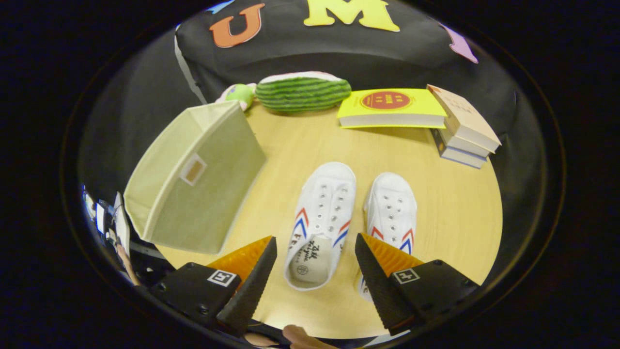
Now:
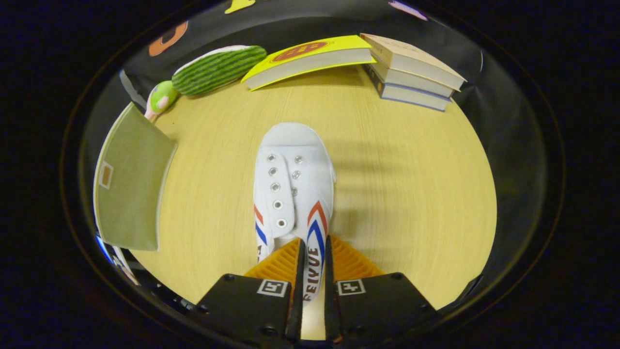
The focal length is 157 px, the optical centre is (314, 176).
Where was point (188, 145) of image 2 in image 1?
[281, 163]
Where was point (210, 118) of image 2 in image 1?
[305, 144]
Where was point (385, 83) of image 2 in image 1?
[447, 146]
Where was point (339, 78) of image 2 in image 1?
[412, 133]
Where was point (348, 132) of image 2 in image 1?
[420, 184]
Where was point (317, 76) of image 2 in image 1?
[394, 127]
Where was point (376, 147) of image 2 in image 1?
[435, 197]
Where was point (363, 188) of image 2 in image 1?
[425, 225]
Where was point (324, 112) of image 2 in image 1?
[404, 164]
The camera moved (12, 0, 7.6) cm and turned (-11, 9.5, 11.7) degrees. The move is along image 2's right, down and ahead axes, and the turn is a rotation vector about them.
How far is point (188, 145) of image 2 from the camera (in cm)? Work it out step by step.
In image 1: (281, 163)
Lens distortion: too large to triangulate
Depth ≈ 23.3 cm
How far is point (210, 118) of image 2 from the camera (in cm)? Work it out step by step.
In image 1: (305, 144)
Lens distortion: too large to triangulate
Depth ≈ 26.0 cm
